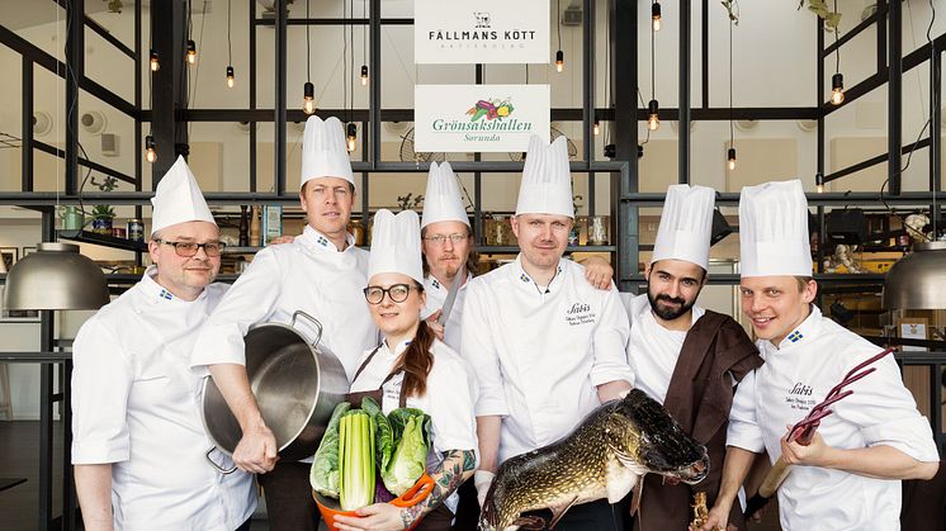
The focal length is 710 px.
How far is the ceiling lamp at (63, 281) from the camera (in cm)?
249.4
